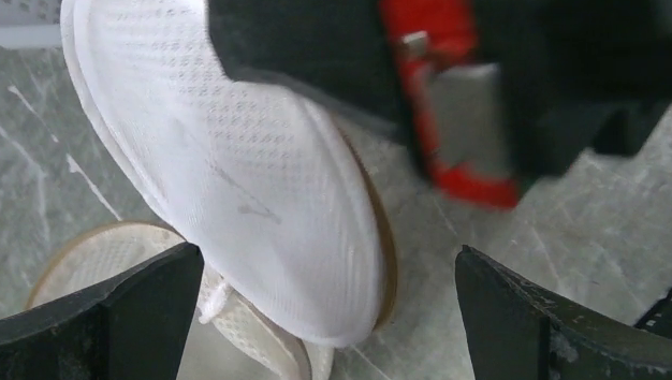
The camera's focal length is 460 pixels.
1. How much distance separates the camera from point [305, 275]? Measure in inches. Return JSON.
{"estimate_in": 6.3}
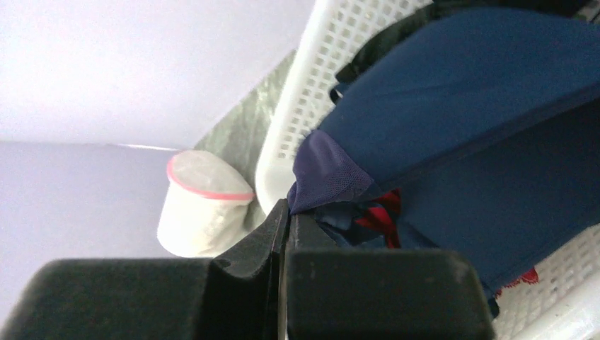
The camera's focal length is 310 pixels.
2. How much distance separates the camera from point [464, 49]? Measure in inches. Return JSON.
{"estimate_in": 5.1}
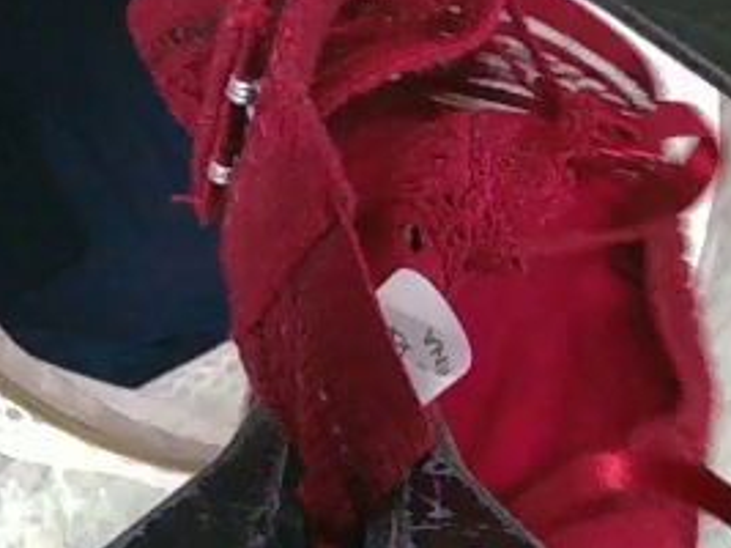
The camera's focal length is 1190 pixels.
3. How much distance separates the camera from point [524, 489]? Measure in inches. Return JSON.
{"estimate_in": 6.7}
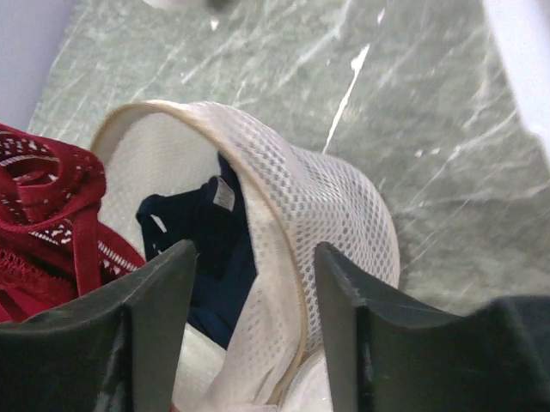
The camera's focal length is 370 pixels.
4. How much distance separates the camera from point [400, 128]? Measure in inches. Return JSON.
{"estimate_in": 10.5}
